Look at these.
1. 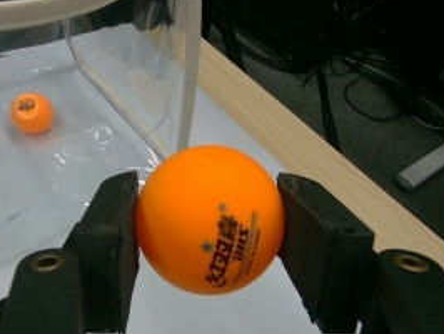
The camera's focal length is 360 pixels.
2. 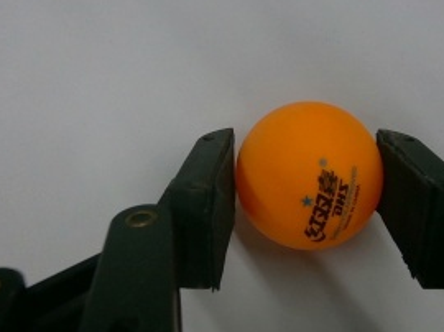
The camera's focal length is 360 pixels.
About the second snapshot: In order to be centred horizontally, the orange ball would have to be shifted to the left.
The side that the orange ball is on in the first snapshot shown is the left.
